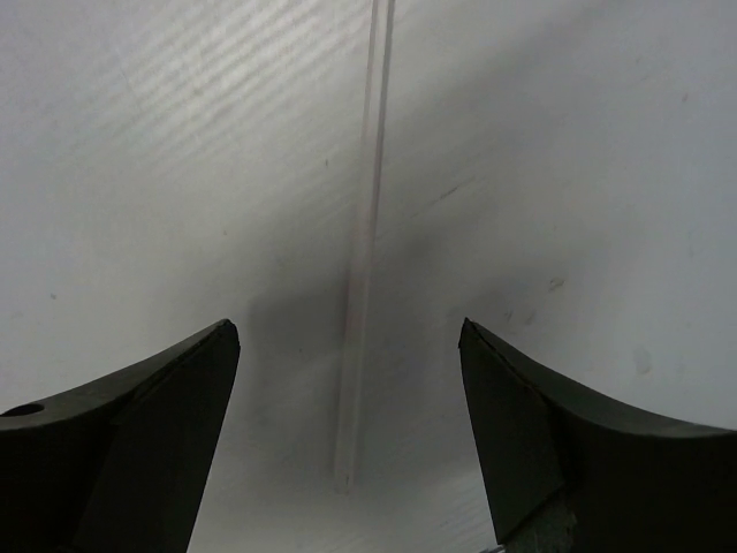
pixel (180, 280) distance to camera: 15.5 cm
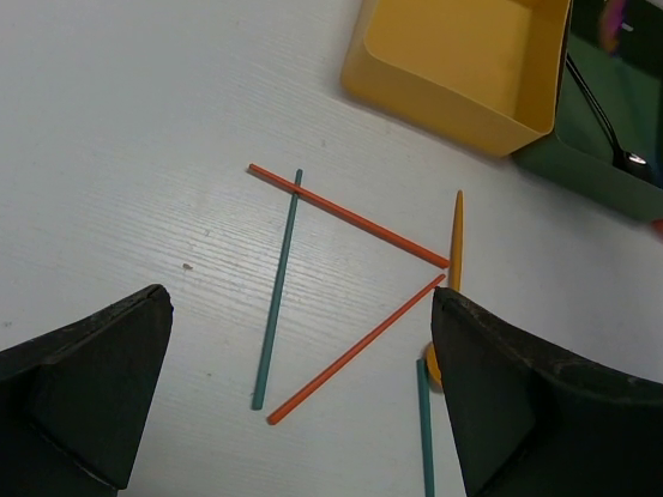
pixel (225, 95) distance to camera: 37.7 cm
